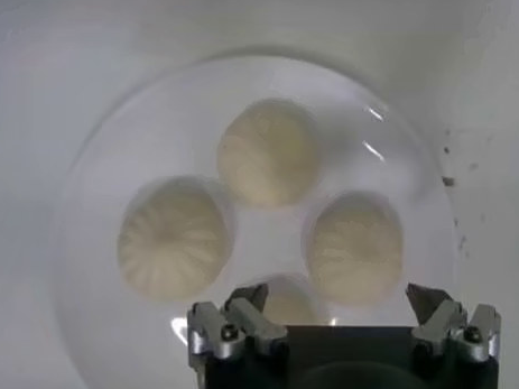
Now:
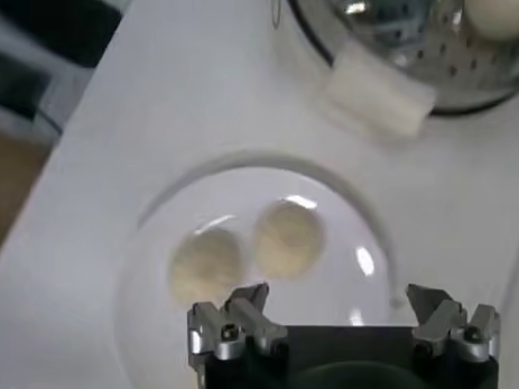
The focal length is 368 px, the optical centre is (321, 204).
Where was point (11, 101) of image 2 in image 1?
out of view
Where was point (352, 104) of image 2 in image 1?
out of view
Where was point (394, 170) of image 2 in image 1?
[351, 20]
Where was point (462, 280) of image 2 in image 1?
[490, 137]
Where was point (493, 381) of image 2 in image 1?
on the gripper
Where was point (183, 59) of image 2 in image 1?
out of view
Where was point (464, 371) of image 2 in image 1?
on the gripper
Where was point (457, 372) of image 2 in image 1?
on the gripper
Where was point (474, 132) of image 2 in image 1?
out of view
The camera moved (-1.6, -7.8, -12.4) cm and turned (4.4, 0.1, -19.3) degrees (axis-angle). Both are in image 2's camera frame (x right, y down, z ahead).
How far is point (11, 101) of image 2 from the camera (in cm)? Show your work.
Same point in image 1: out of view, so can't triangulate
Estimated depth ≈ 82.6 cm
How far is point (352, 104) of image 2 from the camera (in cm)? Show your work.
Same point in image 1: out of view, so can't triangulate
Estimated depth ≈ 38.7 cm
